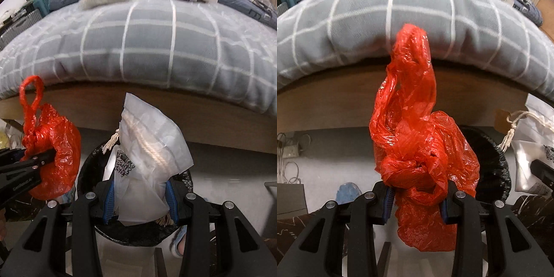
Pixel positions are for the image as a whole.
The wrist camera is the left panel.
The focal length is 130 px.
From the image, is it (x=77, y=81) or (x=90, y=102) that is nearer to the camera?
(x=77, y=81)

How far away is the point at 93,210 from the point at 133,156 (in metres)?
0.056

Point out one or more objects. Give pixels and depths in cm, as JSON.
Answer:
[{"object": "frosted white pouch", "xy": [149, 145], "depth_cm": 10.2}, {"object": "bed", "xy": [149, 53], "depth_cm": 10.8}, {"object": "black liner", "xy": [135, 236], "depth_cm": 25.4}]

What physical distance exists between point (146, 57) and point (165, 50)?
2.0cm

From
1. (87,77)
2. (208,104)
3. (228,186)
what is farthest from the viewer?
(228,186)

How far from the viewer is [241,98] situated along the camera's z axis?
117 mm

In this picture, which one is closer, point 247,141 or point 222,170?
point 247,141

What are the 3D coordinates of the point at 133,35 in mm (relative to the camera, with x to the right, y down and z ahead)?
(-6, -104, 103)

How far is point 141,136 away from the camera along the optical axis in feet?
0.349

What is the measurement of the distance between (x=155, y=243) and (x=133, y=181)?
0.245 m

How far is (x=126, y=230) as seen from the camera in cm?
28.2

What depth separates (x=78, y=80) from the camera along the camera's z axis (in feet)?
0.506

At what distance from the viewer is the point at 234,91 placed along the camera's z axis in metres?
0.114

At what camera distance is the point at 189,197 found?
0.071m

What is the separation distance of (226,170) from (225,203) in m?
0.568

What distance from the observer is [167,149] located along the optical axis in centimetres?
9.7

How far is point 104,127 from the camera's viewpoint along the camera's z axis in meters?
0.338

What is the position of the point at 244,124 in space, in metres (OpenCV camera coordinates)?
(0.203, -0.026, 0.191)
